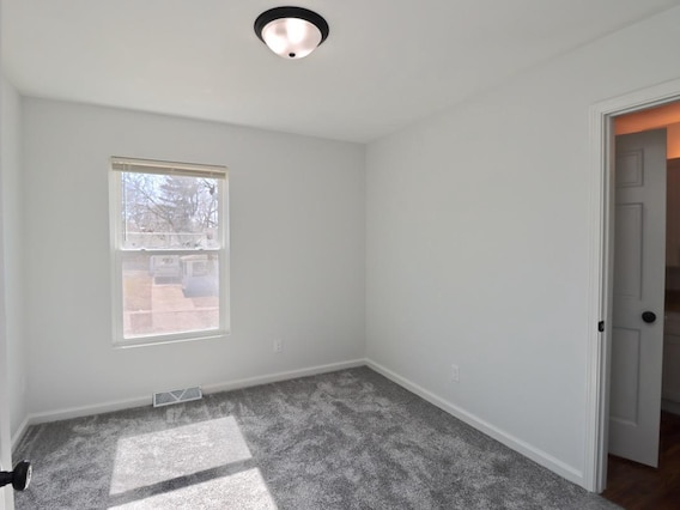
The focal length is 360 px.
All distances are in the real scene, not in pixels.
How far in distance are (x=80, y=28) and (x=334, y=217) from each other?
2.55 metres

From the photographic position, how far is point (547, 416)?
2323mm

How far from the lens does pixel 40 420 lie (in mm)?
2675

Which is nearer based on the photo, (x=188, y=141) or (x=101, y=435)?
(x=101, y=435)

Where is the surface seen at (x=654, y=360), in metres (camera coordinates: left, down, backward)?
(-1.92, 0.65, -2.29)

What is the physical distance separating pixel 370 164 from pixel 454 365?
7.25 ft

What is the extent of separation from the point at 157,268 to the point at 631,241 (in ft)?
11.6

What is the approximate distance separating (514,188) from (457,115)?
0.80m

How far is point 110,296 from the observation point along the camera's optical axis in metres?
2.90

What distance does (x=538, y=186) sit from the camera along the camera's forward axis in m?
2.34

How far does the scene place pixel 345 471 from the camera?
2.23m

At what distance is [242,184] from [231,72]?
1.23 meters

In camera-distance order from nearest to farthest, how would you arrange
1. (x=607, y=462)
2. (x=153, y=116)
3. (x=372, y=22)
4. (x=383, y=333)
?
(x=372, y=22), (x=607, y=462), (x=153, y=116), (x=383, y=333)

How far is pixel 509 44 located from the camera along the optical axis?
6.82ft

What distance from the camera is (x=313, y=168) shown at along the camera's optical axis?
3.75 meters

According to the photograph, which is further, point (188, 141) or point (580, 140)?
point (188, 141)

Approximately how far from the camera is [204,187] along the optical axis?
3293 millimetres

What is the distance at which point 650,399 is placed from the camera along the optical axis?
2.31m

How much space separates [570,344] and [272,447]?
2010 mm

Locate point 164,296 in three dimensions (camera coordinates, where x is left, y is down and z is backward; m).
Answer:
(1.56, 0.37, -3.14)

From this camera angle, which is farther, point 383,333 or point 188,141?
point 383,333

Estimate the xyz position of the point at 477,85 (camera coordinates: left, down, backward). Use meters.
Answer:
(-0.96, -1.19, -2.57)

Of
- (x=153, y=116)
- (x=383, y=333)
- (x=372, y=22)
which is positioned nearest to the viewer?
(x=372, y=22)
